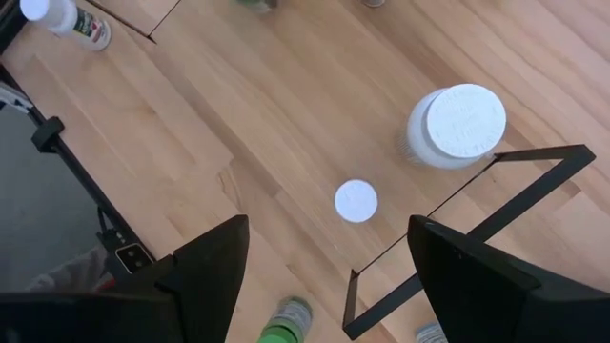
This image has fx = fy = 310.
1. The gripper tips — how far from the white cap seen at column 356, row 195? Report lengths in m. Just the number.
0.173
